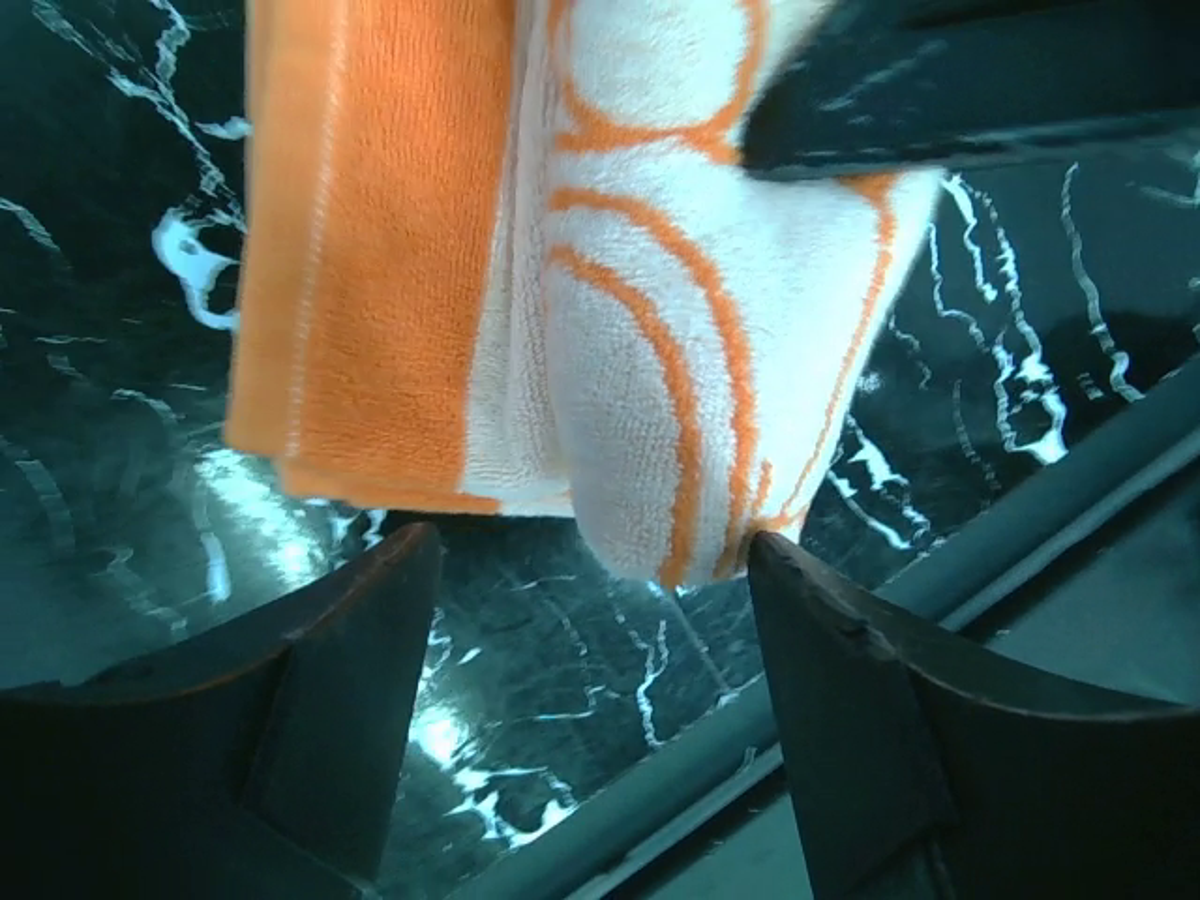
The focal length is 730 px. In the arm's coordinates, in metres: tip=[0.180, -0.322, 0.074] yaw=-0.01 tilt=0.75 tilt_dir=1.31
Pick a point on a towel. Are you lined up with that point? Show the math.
Towel: at (527, 299)
Spot straight below the gripper: (589, 546)
Offset right in the image: about -0.011 m
Offset up in the image: about 0.052 m
Image right, in the arm's axes = (cos(yaw), sin(yaw)) = (cos(-0.01), sin(-0.01)) = (1.000, -0.010)
Image up, in the arm's axes = (-sin(yaw), cos(yaw)) = (0.010, 1.000)
Move = offset right * image right + offset up * image up = -0.011 * (1.000, -0.010) + 0.052 * (0.010, 1.000) = (-0.010, 0.052) m
New position = tip + move = (0.180, -0.322) + (-0.010, 0.052) = (0.170, -0.270) m
Length of the move = sqrt((-0.010)^2 + 0.052^2) = 0.053 m
Lined up (within 0.02 m)? 0.053 >= 0.02, so no
